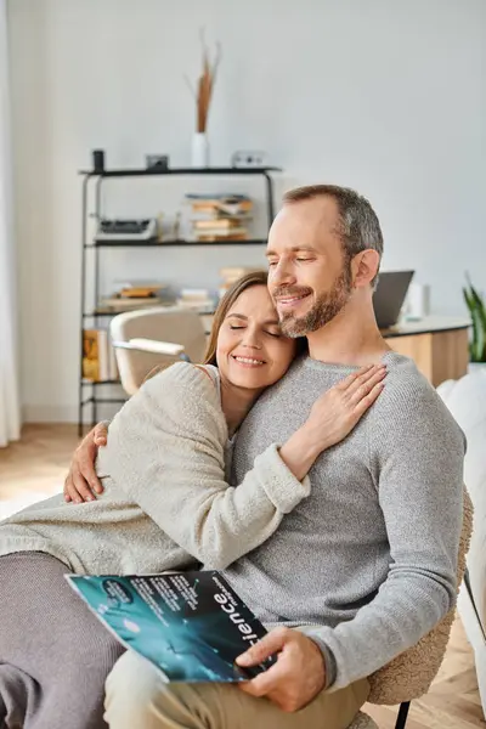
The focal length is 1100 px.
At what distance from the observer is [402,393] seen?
1.66 m

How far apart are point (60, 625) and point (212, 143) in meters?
4.98

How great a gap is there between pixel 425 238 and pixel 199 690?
514 centimetres

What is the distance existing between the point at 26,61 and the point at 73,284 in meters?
1.31

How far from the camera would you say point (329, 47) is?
625 cm

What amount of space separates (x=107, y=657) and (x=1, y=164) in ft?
15.4

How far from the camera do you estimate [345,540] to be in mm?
1688

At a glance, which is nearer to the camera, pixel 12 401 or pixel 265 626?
pixel 265 626

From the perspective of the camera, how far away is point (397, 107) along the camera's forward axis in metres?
6.26

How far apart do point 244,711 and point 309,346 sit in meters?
0.66

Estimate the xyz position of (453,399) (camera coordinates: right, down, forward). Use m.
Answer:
(0.60, 0.10, 3.16)

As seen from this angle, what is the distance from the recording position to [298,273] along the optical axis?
1.79 meters

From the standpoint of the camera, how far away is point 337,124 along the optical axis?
629cm

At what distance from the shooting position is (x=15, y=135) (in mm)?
6402

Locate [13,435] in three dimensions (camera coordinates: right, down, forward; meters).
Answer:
(-1.26, 0.39, 6.06)

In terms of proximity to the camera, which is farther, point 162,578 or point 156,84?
point 156,84

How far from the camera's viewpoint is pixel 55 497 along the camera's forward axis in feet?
6.82

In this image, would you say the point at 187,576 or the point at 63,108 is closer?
the point at 187,576

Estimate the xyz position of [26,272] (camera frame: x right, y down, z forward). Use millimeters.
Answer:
(-1272, -538, 6480)

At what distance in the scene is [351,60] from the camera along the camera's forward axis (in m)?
6.24

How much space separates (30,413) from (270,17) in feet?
8.83
